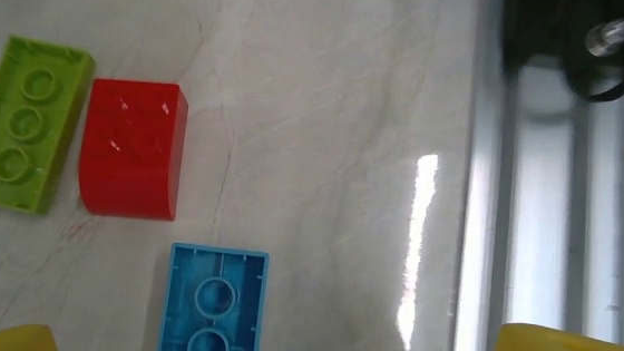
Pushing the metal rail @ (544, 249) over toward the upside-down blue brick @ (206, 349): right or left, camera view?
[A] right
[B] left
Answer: B
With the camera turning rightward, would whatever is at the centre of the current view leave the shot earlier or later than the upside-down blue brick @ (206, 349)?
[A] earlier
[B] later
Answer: B
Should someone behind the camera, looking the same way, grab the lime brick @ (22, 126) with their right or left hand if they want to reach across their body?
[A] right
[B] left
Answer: A
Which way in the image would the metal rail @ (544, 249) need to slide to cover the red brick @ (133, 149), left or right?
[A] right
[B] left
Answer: B
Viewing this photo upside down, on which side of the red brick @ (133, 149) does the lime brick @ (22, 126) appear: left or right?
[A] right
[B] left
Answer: A
